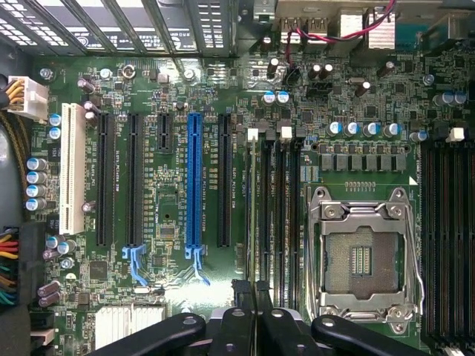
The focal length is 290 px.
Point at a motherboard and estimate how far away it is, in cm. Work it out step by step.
Position in the image: (256, 193)
Opposite edges: (34, 205), (425, 201)
Span in pixels = √((425 - 34)² + (205 - 201)²) = 391 px
Real span ≈ 26.9 cm
Distance from the camera = focal length · real span / span in pixels = 290 · 26.9 / 391 = 20.0 cm
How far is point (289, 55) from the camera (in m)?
0.194
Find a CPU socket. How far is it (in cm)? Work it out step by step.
Position in the image: (361, 270)
Opposite edges: (363, 321), (365, 201)
Span in pixels = √((365 - 363)² + (321 - 201)²) = 120 px
Real span ≈ 8.3 cm
Distance from the camera = focal length · real span / span in pixels = 290 · 8.3 / 120 = 20.1 cm
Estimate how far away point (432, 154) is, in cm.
20.4
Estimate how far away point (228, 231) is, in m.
0.201
